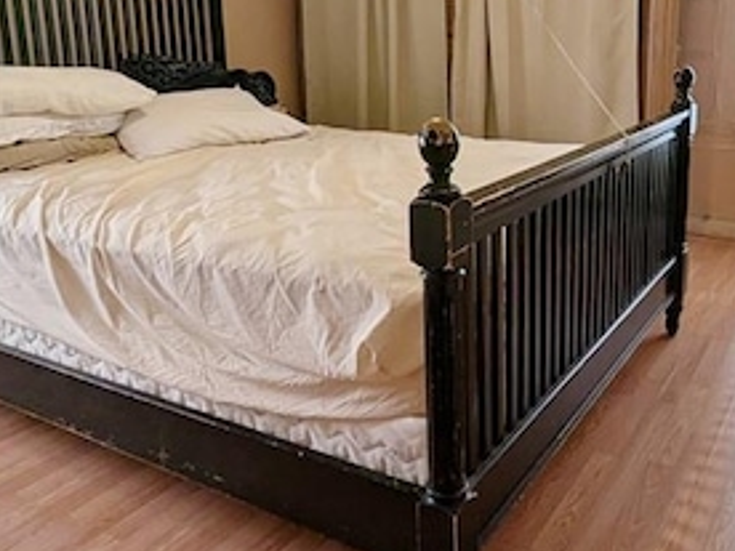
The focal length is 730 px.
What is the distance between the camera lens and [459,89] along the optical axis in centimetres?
353

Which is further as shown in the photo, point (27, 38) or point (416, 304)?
point (27, 38)

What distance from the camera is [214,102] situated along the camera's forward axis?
2.88 meters

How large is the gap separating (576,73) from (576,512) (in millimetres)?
2081

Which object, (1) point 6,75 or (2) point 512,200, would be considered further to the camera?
(1) point 6,75

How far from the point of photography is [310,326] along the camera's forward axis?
1.47m

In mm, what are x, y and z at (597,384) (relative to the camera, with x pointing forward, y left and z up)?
(2017, -639, -284)

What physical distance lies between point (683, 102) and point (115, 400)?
1.94m

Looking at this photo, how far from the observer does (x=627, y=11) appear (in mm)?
2977

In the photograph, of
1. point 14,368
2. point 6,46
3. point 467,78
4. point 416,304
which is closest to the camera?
point 416,304

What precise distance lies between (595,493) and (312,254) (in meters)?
0.97

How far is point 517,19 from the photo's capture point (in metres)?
3.29

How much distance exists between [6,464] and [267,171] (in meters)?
1.05

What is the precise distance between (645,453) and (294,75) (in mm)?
2893

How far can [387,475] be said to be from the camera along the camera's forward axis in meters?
1.48

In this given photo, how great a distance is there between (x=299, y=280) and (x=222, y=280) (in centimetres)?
20

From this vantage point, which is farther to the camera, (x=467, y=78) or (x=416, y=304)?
(x=467, y=78)

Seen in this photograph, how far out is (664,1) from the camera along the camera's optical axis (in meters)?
3.05

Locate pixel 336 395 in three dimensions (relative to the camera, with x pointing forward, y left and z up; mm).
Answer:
(1492, 50, -218)

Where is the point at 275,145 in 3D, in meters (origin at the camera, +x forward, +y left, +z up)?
(2.75, 0.34, 0.51)

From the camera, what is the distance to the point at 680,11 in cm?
332

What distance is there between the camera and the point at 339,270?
143 centimetres

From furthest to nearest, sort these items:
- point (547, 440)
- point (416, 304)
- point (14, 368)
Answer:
point (14, 368) > point (547, 440) > point (416, 304)
